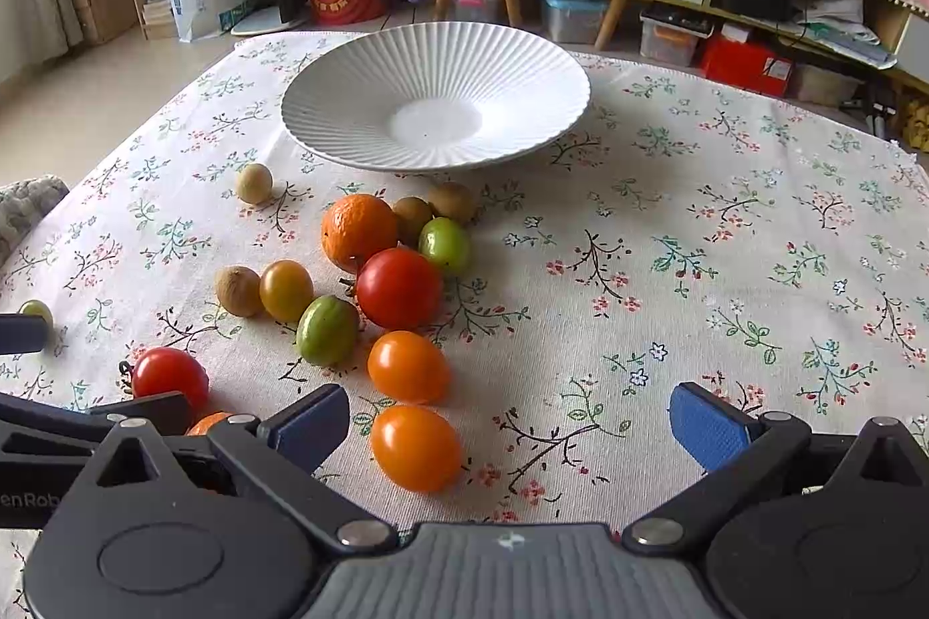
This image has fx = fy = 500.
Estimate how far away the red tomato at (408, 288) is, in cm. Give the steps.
True span ≈ 4.0 cm
Edges: (355, 288), (442, 288)
Apparent span = 442 - 355 = 87 px
Depth = focal length × true span / apparent span = 500 × 4.0 / 87 = 23.0 cm
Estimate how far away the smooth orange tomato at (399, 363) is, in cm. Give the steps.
True span ≈ 3.5 cm
Edges: (370, 351), (447, 384)
Apparent span = √((447 - 370)² + (384 - 351)²) = 84 px
Depth = focal length × true span / apparent span = 500 × 3.5 / 84 = 20.8 cm
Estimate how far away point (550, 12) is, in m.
1.168
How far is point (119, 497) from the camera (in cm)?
4.8
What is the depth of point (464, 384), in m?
0.218
